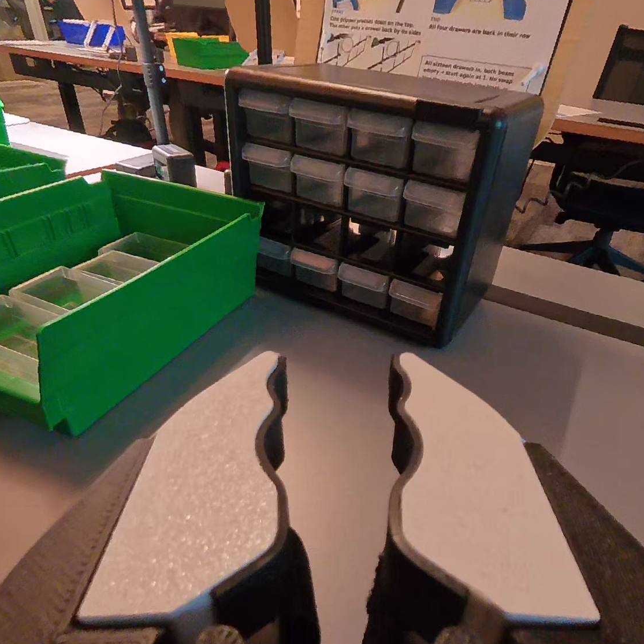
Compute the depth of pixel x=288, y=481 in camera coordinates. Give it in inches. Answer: 12.6
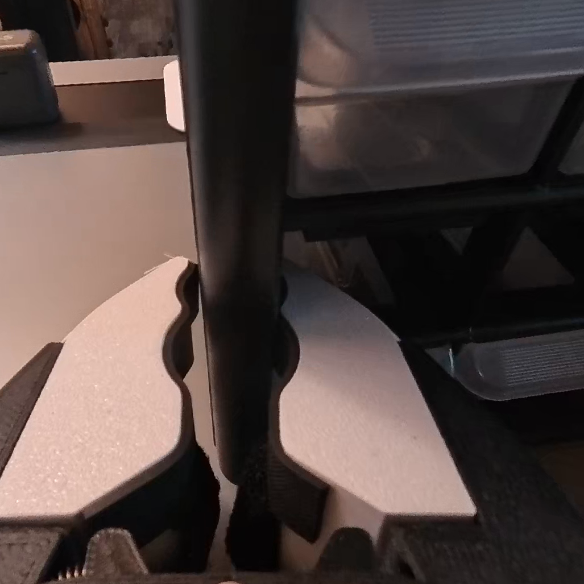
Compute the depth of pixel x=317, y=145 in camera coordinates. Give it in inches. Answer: 3.3
